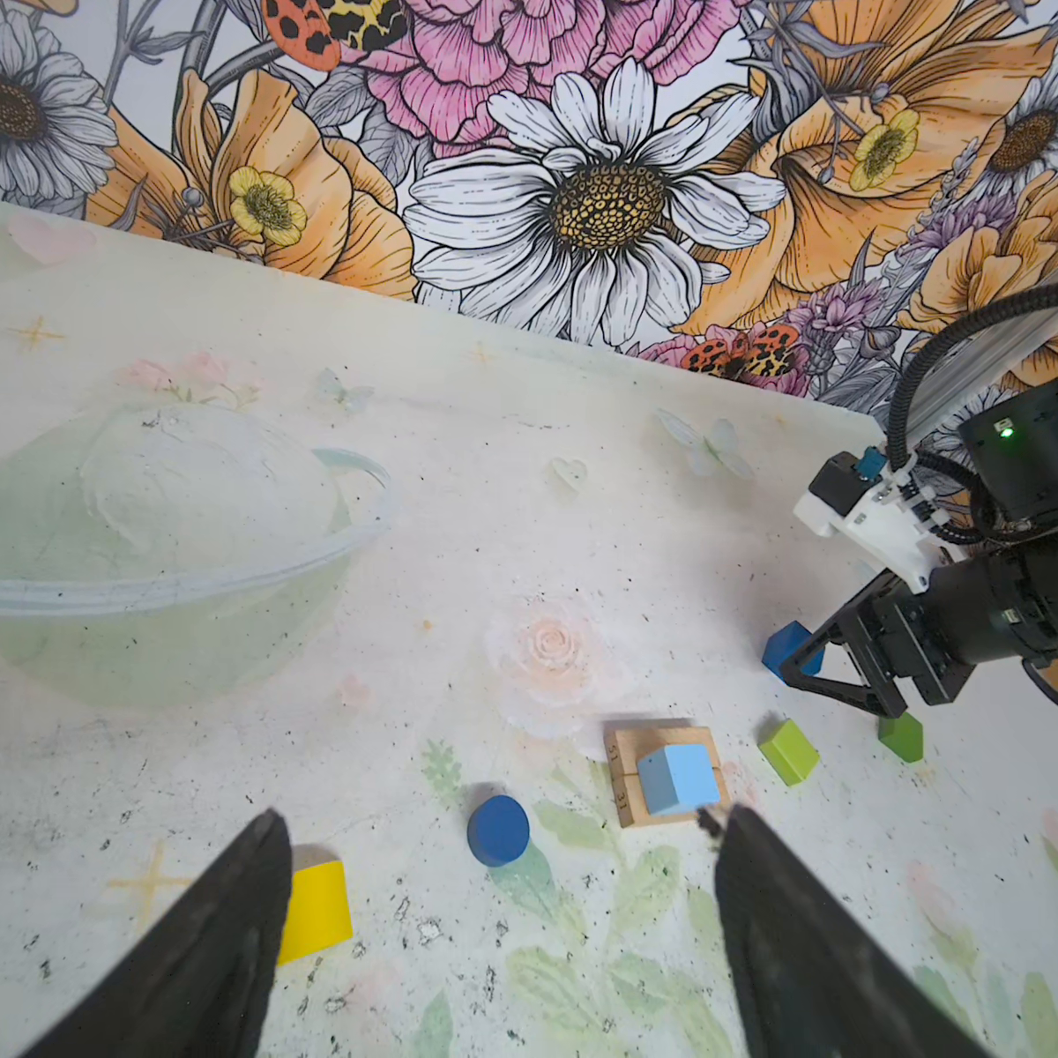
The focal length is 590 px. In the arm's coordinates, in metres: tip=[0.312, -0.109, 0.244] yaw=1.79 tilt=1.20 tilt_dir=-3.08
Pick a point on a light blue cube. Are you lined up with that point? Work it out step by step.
Light blue cube: pixel (677, 777)
Going straight down, the gripper lands at: (306, 980)
Offset right in the picture ≈ 0.178 m
Offset up in the picture ≈ 0.084 m
Picture right, in the arm's axes = (cos(yaw), sin(yaw)) = (cos(1.79), sin(1.79)) = (-0.217, 0.976)
Picture up, in the arm's axes = (-sin(yaw), cos(yaw)) = (-0.976, -0.217)
Move = offset right × picture right + offset up × picture up = 0.178 × (-0.217, 0.976) + 0.084 × (-0.976, -0.217) = (-0.121, 0.155) m
New position = tip + move = (0.312, -0.109) + (-0.121, 0.155) = (0.191, 0.046) m
Length of the move = √((-0.121)² + 0.155²) = 0.197 m
Lined up (within 0.02 m)? 0.197 ≥ 0.02, so no
